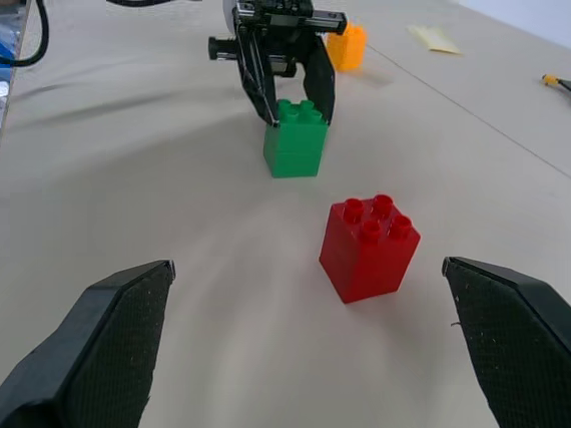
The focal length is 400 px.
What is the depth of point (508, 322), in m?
0.07
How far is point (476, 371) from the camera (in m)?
0.09
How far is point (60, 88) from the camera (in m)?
0.33
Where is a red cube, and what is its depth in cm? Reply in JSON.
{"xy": [369, 246], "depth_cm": 17.7}
